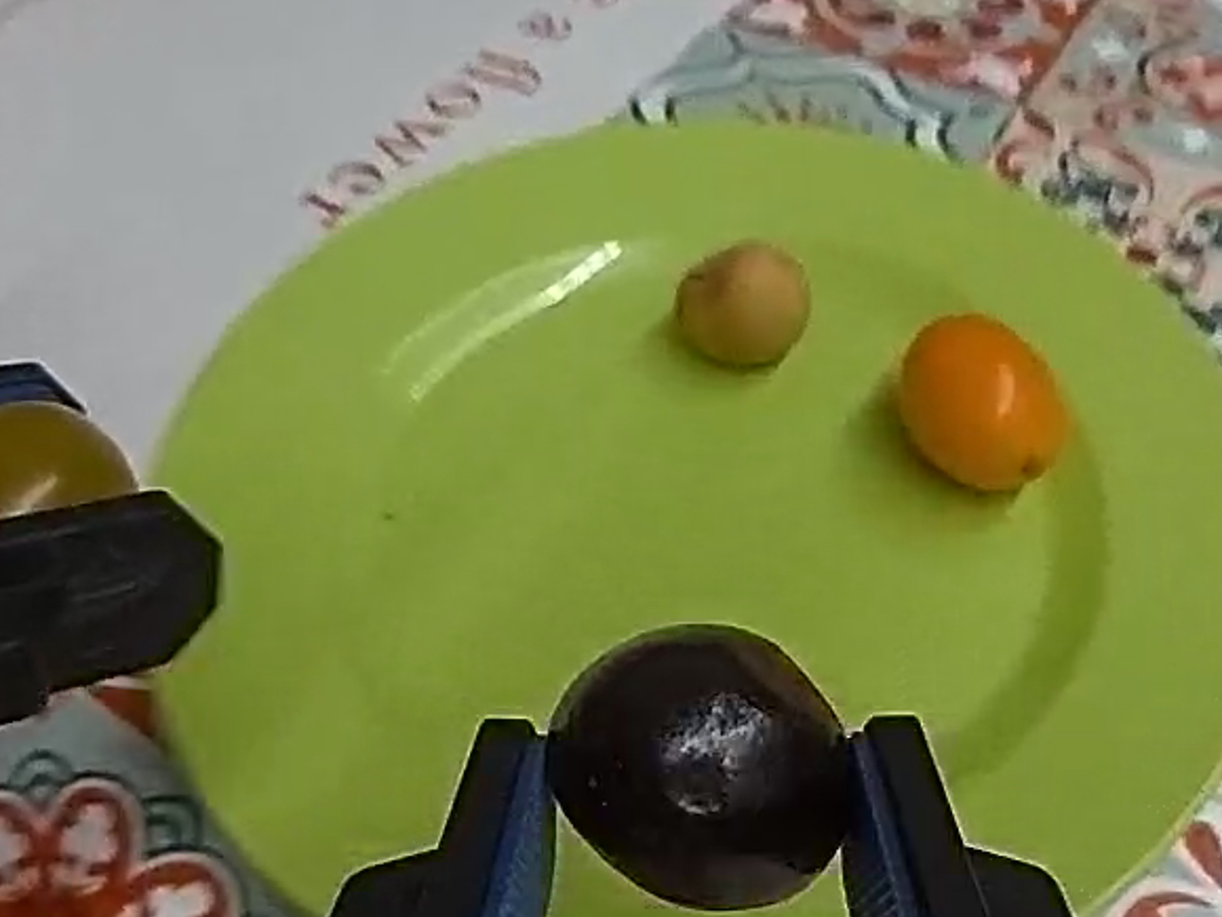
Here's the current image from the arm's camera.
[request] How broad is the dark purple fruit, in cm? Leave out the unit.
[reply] 2.8
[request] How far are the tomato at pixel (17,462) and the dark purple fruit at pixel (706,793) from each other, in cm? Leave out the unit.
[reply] 8.5
